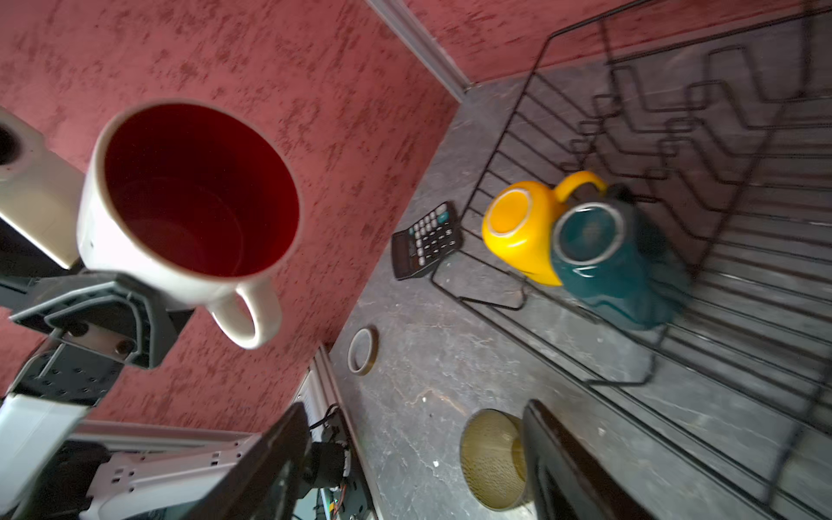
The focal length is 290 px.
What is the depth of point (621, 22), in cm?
40.7
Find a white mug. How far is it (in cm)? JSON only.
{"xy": [171, 143], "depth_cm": 15.3}
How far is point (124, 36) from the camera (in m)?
0.470
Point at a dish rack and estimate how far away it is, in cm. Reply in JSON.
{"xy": [700, 118], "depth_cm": 30.6}
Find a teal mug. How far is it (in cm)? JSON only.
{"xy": [616, 264], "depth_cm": 19.5}
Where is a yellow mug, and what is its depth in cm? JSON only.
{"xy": [524, 212], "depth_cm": 27.9}
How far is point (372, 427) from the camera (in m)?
0.519
